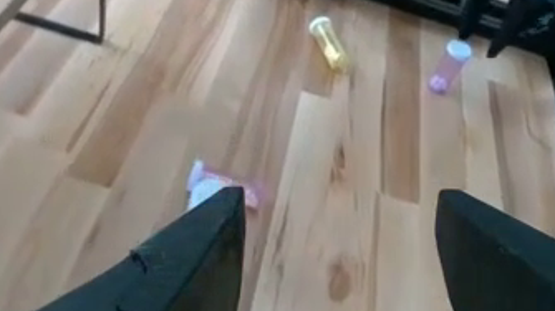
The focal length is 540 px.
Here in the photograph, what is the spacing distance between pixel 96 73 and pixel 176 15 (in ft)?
0.398

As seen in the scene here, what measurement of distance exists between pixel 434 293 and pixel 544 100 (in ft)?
1.081

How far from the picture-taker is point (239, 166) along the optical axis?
0.478 m

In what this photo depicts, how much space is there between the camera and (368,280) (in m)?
0.439

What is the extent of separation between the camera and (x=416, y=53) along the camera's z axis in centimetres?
63.5

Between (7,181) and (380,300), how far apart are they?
0.997 feet

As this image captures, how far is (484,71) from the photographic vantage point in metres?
0.643

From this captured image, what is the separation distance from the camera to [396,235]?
0.471 meters

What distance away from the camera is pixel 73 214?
0.417 metres

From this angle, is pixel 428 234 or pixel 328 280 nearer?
pixel 328 280

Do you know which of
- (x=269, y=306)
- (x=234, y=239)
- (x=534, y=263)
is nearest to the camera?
(x=534, y=263)

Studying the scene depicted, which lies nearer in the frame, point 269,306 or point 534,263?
point 534,263

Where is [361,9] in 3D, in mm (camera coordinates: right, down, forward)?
(107, -186, 665)

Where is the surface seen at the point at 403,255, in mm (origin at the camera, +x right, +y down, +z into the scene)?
(108, 85, 460)

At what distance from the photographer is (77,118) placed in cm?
47.1

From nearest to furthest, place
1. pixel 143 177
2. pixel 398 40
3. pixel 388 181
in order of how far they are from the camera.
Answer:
1. pixel 143 177
2. pixel 388 181
3. pixel 398 40

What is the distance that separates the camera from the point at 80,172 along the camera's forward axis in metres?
0.440

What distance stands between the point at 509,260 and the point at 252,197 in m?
0.390

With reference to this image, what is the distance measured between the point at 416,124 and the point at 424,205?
4.00 inches

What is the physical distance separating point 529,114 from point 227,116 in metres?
0.357

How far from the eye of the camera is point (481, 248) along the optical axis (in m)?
0.084

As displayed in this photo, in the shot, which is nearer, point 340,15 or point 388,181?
point 388,181

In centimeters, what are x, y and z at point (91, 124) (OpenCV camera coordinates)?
(-16.0, -2.7, 47.0)
